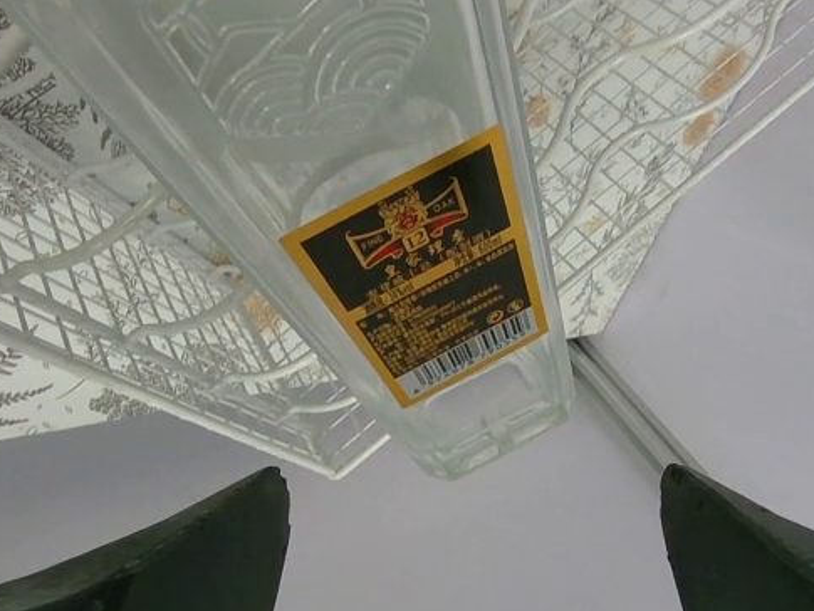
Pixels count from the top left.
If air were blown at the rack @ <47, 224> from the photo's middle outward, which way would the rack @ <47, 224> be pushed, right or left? left
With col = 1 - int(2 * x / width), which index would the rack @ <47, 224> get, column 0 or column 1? column 1
